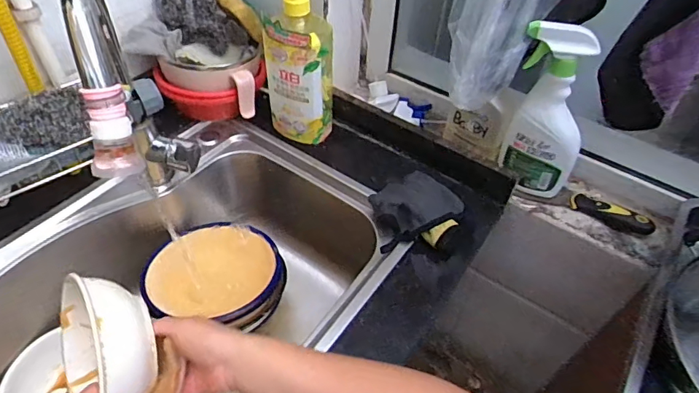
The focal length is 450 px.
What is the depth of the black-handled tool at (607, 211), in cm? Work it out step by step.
Edge pixels: (569, 198), (653, 231)
Actual span across the line of sight: about 13.0 cm
Apparent span = sqrt((653 - 569)^2 + (231 - 198)^2) = 90 px
Depth = focal length * actual span / apparent span = 450 * 13.0 / 90 = 65.0 cm
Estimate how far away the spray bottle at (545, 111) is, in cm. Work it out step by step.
Edge pixels: (568, 24), (530, 194)
Actual span across the line of sight: about 23.5 cm
Apparent span = sqrt((568 - 530)^2 + (194 - 24)^2) = 174 px
Depth = focal length * actual span / apparent span = 450 * 23.5 / 174 = 60.8 cm
